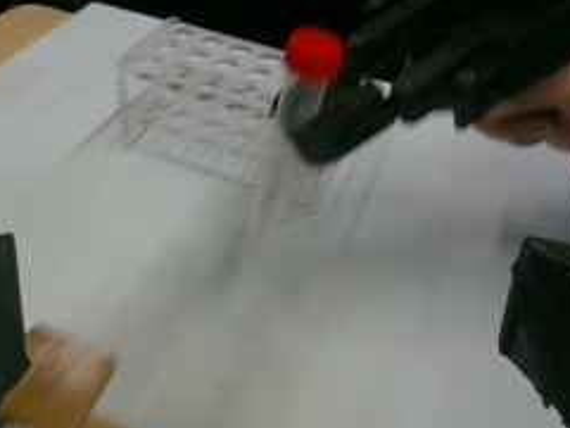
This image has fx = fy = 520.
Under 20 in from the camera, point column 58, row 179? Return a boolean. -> true
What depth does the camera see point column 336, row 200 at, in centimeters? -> 38.5 cm
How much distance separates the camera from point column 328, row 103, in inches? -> 8.8 in
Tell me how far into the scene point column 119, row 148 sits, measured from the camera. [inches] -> 15.4 in
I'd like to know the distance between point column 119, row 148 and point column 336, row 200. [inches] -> 6.7 in
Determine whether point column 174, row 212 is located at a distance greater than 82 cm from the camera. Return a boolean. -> false
